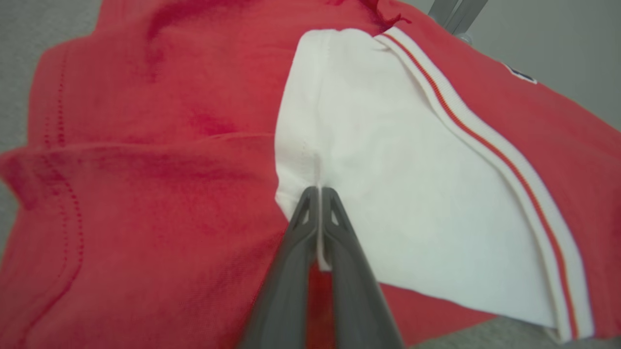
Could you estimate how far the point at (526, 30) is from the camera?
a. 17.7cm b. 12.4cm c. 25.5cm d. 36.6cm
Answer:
d
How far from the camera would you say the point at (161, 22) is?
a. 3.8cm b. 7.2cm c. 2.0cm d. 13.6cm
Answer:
d
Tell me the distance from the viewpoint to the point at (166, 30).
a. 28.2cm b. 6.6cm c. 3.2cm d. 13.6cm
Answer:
d
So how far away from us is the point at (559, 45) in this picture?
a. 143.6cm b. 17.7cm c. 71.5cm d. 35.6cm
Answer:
d
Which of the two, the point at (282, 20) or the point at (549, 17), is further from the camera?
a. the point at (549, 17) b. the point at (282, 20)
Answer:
a
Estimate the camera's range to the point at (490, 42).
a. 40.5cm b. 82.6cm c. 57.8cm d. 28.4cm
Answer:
a
